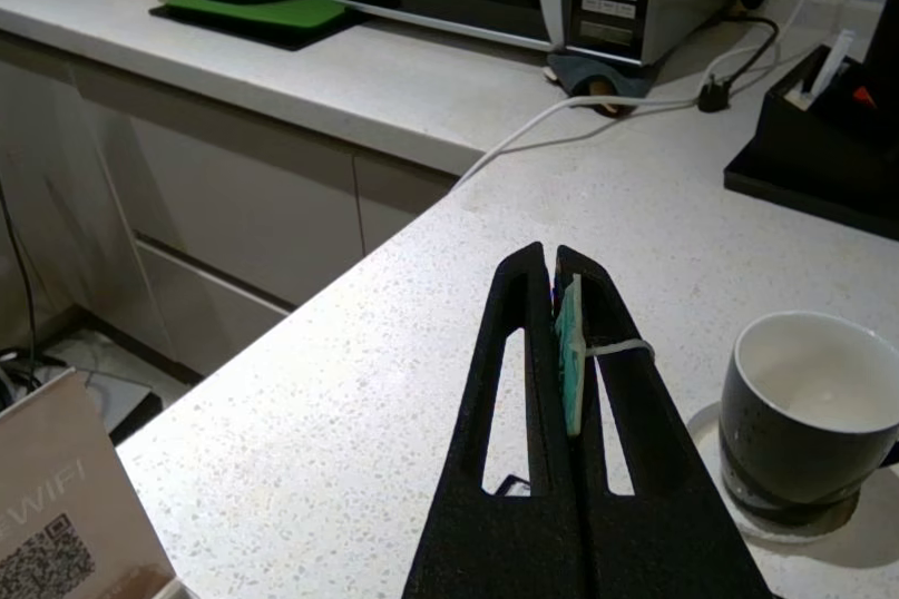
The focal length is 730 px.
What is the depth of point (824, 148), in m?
0.644
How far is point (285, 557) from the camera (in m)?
0.396
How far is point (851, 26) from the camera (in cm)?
102.0
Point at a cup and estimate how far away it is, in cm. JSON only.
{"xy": [821, 401], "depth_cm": 41.4}
